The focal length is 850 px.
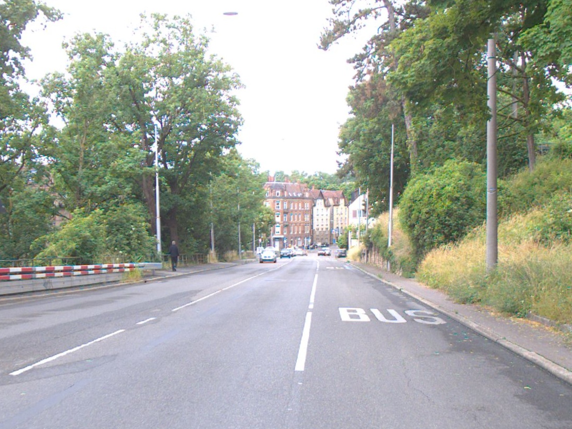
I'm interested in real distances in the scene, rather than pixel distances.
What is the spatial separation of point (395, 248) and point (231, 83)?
19883 millimetres

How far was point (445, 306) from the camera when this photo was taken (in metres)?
22.1

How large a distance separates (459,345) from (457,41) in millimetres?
7480

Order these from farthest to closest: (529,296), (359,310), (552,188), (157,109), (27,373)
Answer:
(157,109) → (552,188) → (359,310) → (529,296) → (27,373)

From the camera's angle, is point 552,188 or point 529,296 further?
point 552,188

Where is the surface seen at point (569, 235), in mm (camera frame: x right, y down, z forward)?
(10530, 751, 32378)

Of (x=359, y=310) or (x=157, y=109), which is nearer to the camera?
(x=359, y=310)

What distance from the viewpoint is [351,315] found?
63.1 feet

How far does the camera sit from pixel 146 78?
5615cm

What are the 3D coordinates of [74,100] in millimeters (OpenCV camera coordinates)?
(-13319, -6877, 52934)

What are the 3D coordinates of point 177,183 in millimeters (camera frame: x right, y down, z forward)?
(-8500, -2295, 65926)

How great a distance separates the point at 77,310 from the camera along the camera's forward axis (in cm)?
1940

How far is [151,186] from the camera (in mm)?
58443

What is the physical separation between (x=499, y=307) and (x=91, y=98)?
3367 centimetres

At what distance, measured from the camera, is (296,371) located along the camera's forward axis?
10.4 metres

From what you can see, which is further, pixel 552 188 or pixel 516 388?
pixel 552 188

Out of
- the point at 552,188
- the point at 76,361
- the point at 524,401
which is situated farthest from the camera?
the point at 552,188

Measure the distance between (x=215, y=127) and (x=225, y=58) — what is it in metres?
5.15

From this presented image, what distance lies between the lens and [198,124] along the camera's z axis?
6142 cm

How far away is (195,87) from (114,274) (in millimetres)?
23520

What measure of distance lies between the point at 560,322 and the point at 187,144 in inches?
1976

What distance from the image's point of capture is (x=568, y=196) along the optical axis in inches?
1316

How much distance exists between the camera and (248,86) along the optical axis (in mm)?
65830
